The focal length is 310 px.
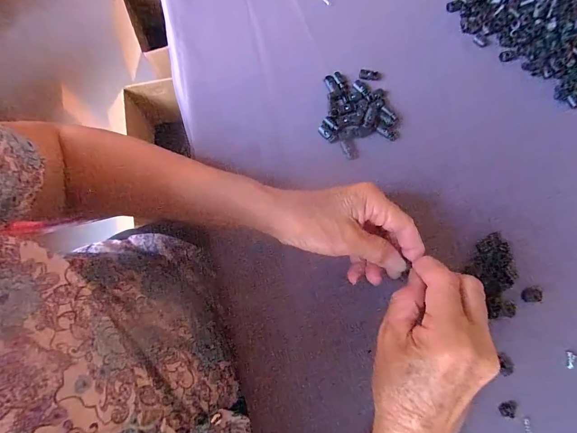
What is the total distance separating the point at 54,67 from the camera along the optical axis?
1294mm

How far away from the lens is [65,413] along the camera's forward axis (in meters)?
0.170

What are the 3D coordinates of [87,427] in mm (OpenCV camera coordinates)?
(-112, 117, 173)

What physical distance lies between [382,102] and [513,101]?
0.171 meters

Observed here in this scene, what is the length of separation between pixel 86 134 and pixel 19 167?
0.231ft

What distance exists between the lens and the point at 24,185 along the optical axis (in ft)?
0.769

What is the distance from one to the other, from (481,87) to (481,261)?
0.224 meters

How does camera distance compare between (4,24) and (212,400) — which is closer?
(212,400)

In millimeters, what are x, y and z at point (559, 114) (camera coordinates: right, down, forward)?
(309, -116, 354)

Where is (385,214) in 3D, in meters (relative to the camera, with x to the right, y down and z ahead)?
(0.079, -0.002, 0.252)

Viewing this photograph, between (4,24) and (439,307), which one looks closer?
(439,307)

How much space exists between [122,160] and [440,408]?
0.305 meters

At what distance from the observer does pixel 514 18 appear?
36.0 centimetres

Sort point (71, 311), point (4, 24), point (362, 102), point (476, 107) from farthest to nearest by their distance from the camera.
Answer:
point (4, 24) → point (476, 107) → point (362, 102) → point (71, 311)

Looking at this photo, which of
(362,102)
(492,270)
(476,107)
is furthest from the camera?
(476,107)

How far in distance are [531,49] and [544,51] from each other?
0.013 meters

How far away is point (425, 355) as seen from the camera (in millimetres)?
193

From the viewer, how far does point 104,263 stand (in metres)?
0.317

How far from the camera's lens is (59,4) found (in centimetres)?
117.0

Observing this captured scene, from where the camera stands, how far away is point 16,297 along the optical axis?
0.182 metres

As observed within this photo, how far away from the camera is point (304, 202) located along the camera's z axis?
9.62 inches

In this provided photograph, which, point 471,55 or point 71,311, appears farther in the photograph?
point 471,55
